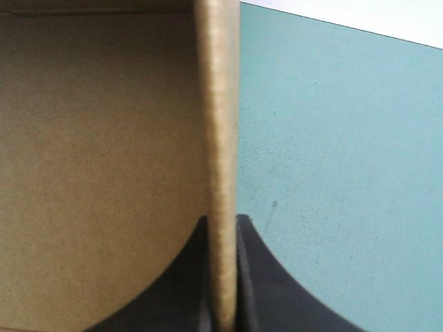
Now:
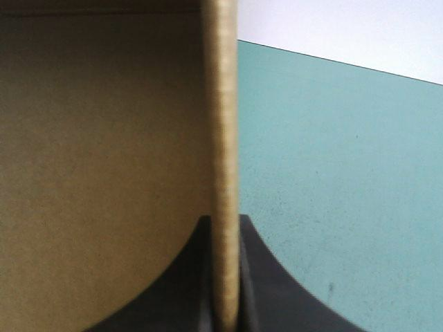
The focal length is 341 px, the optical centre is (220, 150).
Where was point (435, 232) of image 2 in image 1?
[373, 164]
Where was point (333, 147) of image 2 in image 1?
[293, 92]
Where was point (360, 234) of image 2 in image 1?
[306, 164]
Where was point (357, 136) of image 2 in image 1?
[315, 83]
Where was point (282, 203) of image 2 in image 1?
[240, 137]
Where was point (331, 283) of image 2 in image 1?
[275, 201]
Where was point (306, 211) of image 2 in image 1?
[261, 144]
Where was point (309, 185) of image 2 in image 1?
[267, 123]
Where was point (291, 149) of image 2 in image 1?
[254, 92]
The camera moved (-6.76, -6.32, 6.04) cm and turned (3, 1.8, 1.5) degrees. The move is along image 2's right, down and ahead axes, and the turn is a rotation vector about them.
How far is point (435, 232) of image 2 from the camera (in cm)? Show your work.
In image 1: (373, 164)
Lens distortion: small
Without the rotation = (373, 164) rotated by (-3, -1.8, -1.5) degrees = (361, 178)
Shift in x = 361 - 435 = -74 px
Pixels from centre = 361 - 220 = 141 px
Depth = (focal length · move right - pixels from centre · move ahead) / shift = (341 · (-6.76) - 141 · 6.04) / (-74) = (-2305.16 - 851.64) / (-74) = -3156.8 / (-74) = 42.7 cm
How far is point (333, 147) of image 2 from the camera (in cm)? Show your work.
In image 1: (293, 92)
Lens distortion: small
Without the rotation = (293, 92) rotated by (-3, -1.8, -1.5) degrees = (280, 109)
Shift in x = 280 - 333 = -53 px
Pixels from centre = 280 - 220 = 60 px
Depth = (focal length · move right - pixels from centre · move ahead) / shift = (341 · (-6.76) - 60 · 6.04) / (-53) = (-2305.16 - 362.4) / (-53) = -2667.56 / (-53) = 50.3 cm
